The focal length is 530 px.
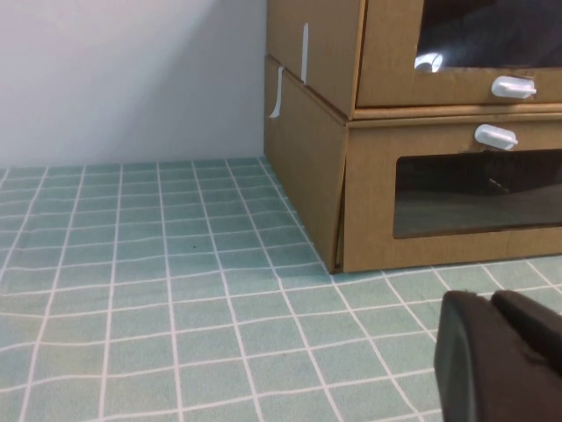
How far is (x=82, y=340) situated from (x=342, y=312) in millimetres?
201

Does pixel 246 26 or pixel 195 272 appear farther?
pixel 246 26

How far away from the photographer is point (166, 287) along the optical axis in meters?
0.46

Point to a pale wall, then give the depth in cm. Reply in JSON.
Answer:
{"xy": [133, 80], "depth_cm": 69.9}

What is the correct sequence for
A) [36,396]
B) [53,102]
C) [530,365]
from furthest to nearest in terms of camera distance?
[53,102] > [36,396] > [530,365]

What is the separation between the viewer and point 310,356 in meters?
0.39

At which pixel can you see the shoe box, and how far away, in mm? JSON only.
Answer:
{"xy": [392, 54], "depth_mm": 398}

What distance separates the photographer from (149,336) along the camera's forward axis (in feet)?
1.31

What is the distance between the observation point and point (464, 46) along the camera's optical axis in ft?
1.40

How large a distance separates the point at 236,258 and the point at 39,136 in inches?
14.33

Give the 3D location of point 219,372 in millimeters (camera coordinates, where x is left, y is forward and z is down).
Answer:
(39, 368, 106)

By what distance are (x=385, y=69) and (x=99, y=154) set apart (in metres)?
0.46

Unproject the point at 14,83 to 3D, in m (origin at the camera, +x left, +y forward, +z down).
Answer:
(0.325, 0.668, -0.169)

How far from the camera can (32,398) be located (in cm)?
34.2

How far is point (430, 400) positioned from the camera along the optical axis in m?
0.35

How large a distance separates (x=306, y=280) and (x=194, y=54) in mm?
378

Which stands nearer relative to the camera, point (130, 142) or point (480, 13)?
point (480, 13)

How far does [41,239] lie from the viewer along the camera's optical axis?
530 millimetres

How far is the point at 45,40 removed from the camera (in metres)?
0.66
